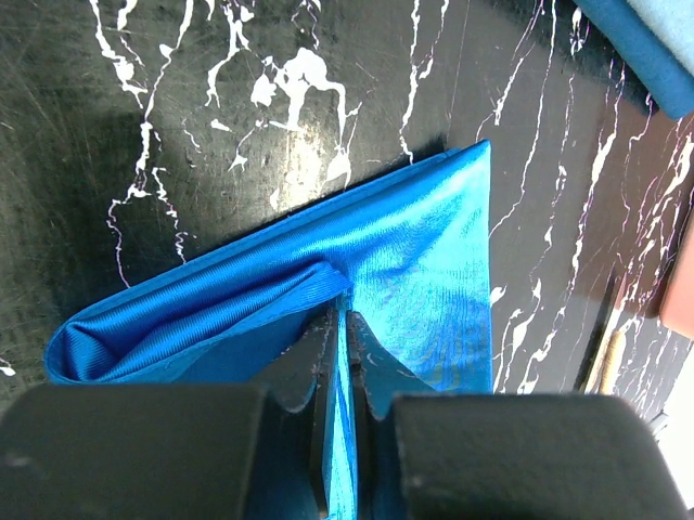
[INFO] distance camera to the spot at pixel (71, 248): 10.2 cm
[INFO] depth of the spot at pixel (493, 317): 22.8 cm
[INFO] camera range to the spot at pixel (656, 37): 17.6 cm
[INFO] the spot at pixel (74, 281) depth: 10.5 cm
[INFO] camera depth of the spot at pixel (599, 207): 25.2 cm
[INFO] the spot at pixel (517, 207) compared to the spot at pixel (482, 456), nearer: The spot at pixel (482, 456)
